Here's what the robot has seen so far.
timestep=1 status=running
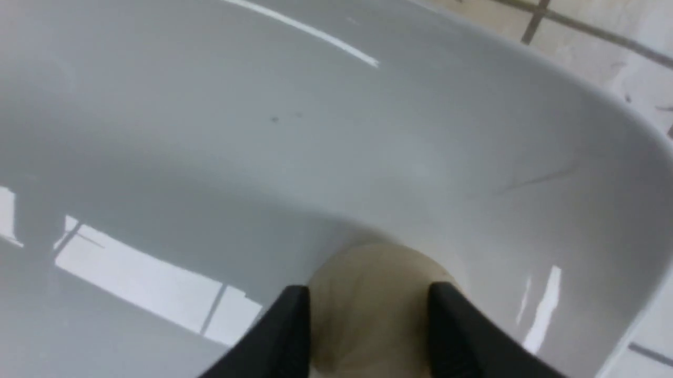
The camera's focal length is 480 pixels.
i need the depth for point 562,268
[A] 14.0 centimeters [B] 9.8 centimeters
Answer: [A] 14.0 centimeters
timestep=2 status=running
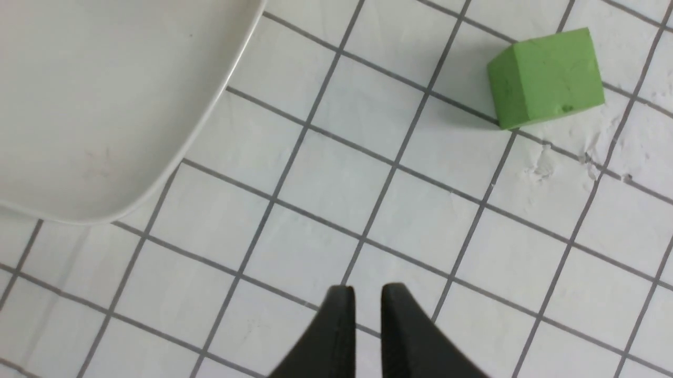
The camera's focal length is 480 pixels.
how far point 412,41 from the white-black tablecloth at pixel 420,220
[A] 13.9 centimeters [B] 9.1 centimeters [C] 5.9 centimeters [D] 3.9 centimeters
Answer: [B] 9.1 centimeters
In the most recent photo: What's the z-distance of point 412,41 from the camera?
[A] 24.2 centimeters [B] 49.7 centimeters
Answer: [A] 24.2 centimeters
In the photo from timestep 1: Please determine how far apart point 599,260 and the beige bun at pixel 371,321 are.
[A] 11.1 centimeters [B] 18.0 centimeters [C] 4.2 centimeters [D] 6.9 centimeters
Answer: [D] 6.9 centimeters
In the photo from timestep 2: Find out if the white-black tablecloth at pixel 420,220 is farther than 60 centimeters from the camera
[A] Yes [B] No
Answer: [B] No
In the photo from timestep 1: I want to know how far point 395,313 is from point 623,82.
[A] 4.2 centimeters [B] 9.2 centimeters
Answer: [B] 9.2 centimeters
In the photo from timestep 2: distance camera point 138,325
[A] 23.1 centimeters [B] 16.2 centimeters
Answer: [A] 23.1 centimeters
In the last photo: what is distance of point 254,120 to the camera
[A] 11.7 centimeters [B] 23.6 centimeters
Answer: [B] 23.6 centimeters
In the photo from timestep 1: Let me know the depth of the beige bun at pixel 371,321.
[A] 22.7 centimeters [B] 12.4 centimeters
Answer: [B] 12.4 centimeters
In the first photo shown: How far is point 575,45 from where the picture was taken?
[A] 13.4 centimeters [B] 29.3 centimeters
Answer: [A] 13.4 centimeters
